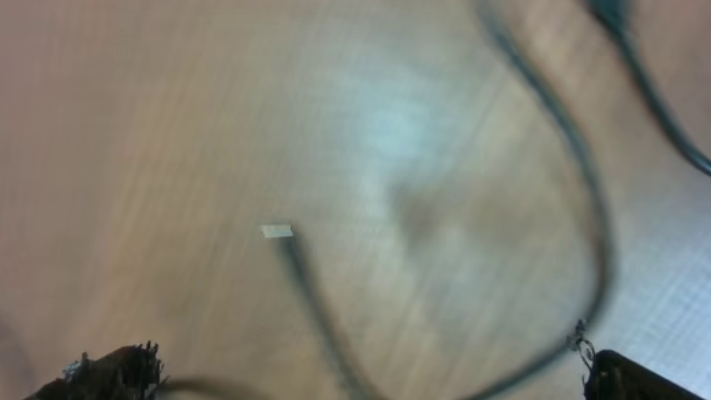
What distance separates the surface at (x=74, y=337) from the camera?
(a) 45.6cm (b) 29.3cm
(b) 29.3cm
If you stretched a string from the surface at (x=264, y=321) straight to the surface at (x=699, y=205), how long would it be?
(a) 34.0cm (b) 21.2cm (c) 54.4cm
(b) 21.2cm
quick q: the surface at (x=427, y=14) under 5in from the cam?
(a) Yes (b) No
(b) No
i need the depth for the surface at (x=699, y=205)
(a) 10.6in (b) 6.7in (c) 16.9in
(b) 6.7in
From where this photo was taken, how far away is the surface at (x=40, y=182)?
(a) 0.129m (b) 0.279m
(b) 0.279m
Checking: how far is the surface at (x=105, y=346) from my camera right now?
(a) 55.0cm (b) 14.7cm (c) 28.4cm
(c) 28.4cm
